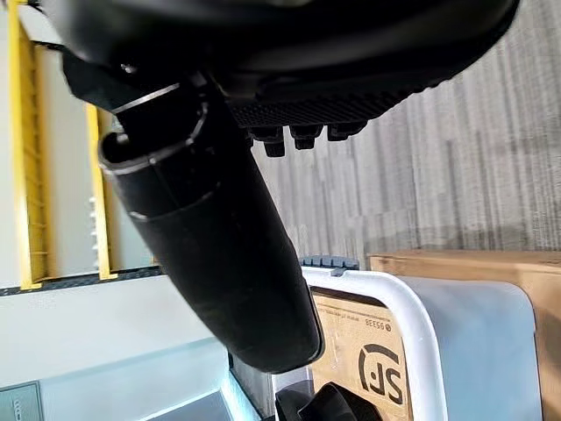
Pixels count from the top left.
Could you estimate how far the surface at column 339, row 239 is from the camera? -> 104.7 cm
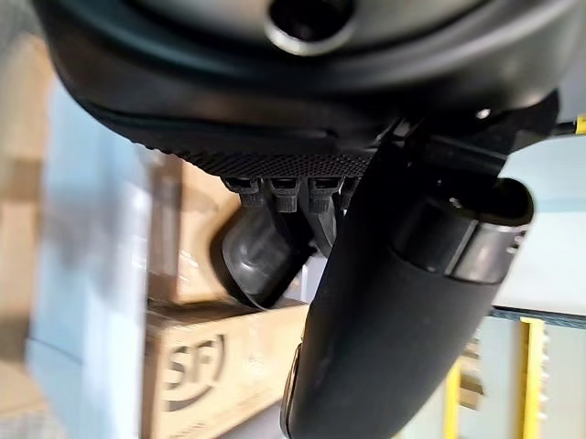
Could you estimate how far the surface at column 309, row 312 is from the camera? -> 7.3 cm
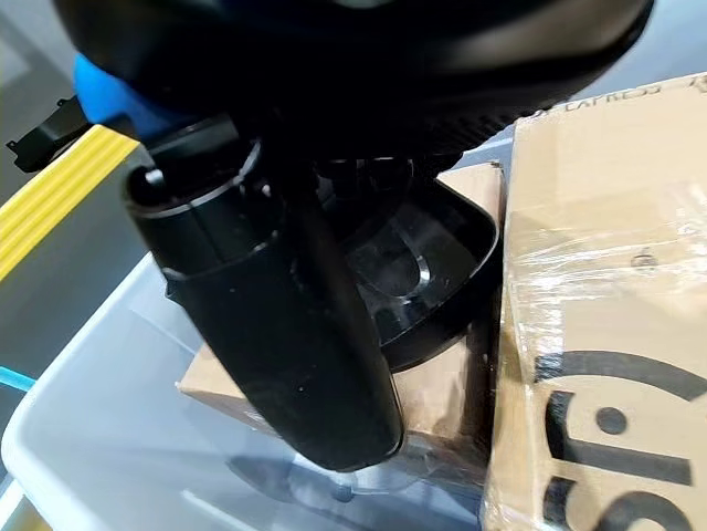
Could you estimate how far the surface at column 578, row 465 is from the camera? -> 12.5 cm
